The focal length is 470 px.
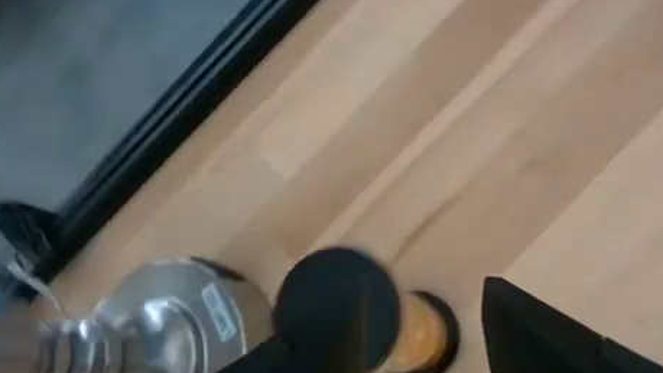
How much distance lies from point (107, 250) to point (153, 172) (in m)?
0.067

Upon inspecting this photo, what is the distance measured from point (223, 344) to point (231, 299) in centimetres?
2.4

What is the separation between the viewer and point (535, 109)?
0.253m

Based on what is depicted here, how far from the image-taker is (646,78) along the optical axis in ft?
0.759

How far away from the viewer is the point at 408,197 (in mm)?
269

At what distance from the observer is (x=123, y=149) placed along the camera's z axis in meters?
0.387

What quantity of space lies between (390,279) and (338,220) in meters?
0.133

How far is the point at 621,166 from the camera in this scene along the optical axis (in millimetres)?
221

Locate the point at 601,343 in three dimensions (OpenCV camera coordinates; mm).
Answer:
(42, 24, 67)

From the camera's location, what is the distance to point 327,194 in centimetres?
29.4

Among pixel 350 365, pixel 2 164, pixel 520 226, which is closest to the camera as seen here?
pixel 350 365

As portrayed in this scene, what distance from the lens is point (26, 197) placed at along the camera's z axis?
196.7cm

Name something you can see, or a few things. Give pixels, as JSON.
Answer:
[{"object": "dark-capped cylinder", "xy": [373, 314]}]

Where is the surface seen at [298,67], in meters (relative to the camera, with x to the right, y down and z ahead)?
(-0.023, -0.085, 0.346)

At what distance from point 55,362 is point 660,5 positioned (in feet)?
1.121

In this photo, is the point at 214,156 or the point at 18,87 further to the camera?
the point at 18,87

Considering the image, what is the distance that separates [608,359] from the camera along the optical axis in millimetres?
62

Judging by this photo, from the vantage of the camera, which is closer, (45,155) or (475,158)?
(475,158)
